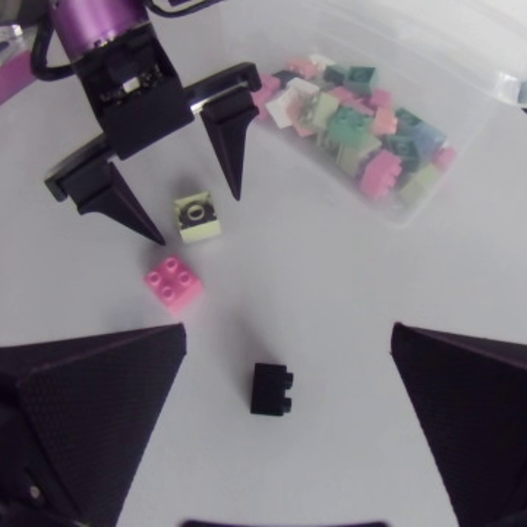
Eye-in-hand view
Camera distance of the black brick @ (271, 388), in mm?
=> 182mm
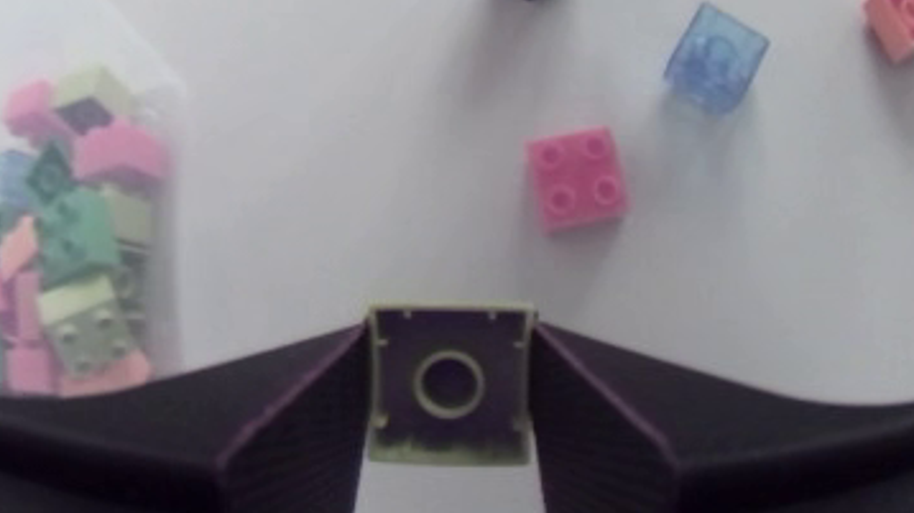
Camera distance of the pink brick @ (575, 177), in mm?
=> 198mm
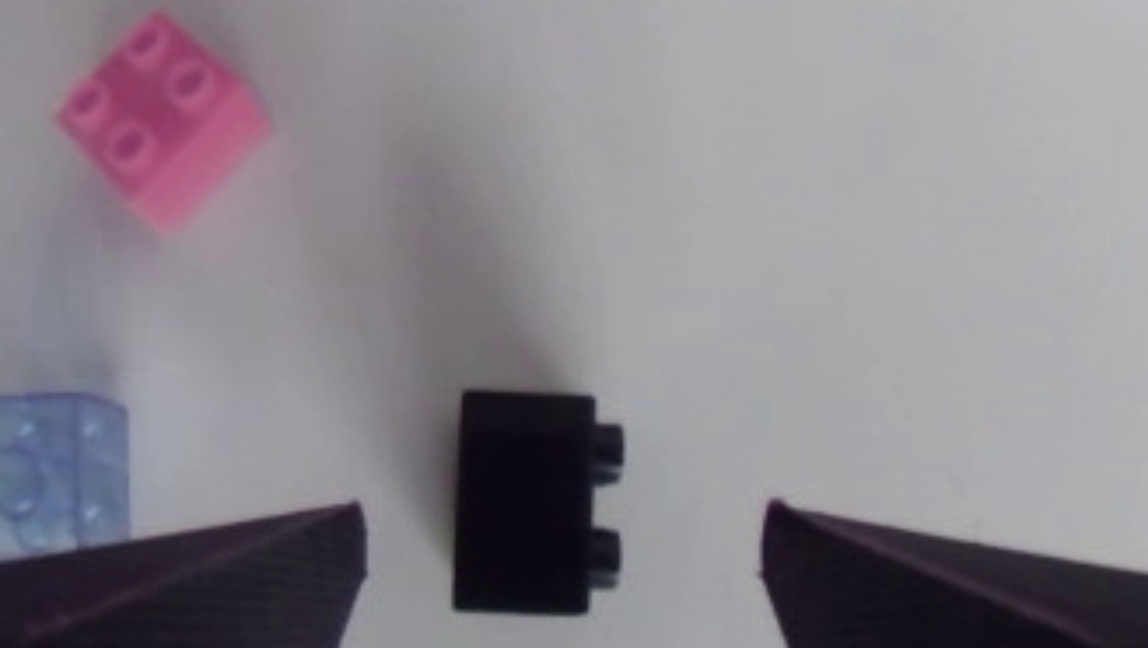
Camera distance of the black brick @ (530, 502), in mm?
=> 109mm
